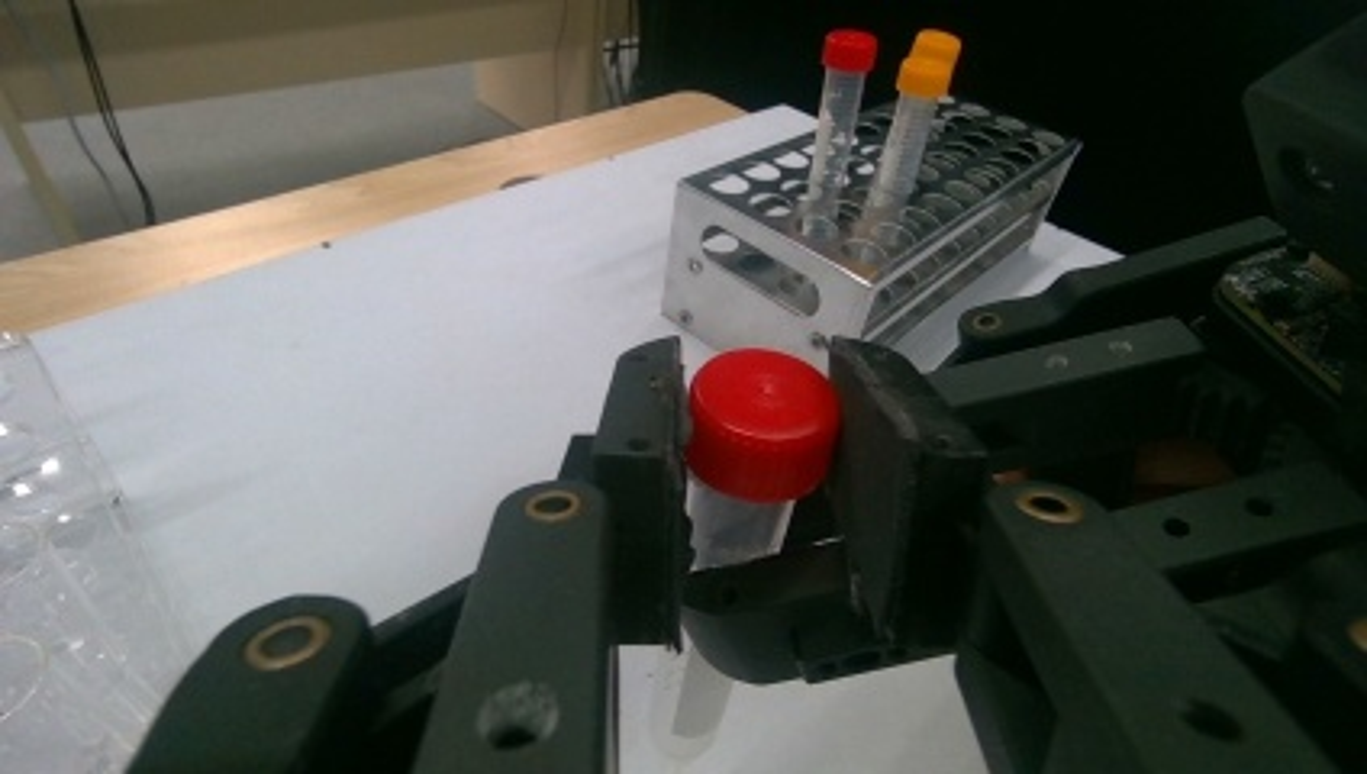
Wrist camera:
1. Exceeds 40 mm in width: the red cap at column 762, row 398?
No.
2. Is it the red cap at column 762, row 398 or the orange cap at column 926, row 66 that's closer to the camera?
The red cap sits closer.
